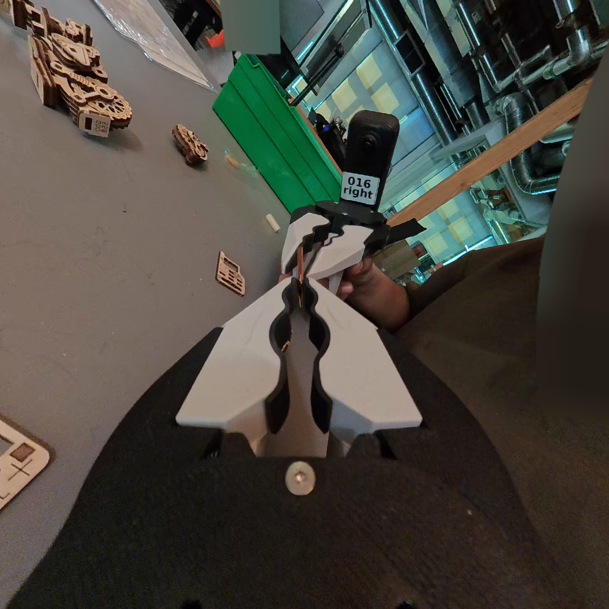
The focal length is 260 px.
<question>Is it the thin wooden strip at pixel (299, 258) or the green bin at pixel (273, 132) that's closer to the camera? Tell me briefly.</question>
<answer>The thin wooden strip, I think.</answer>
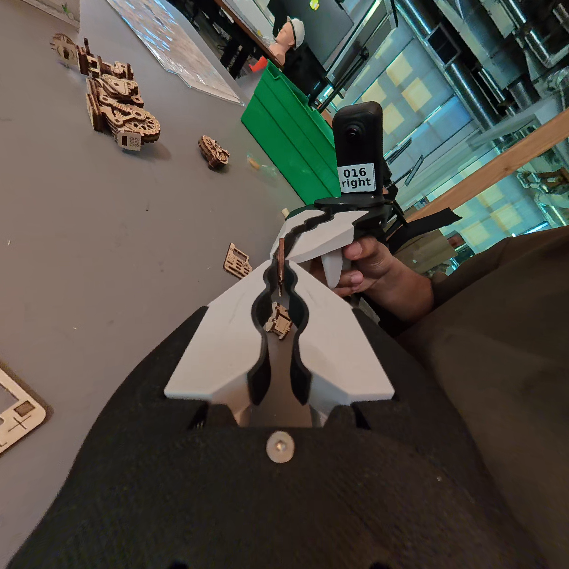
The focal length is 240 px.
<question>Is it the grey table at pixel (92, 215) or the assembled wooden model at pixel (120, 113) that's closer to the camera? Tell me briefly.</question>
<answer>The grey table, I think.</answer>
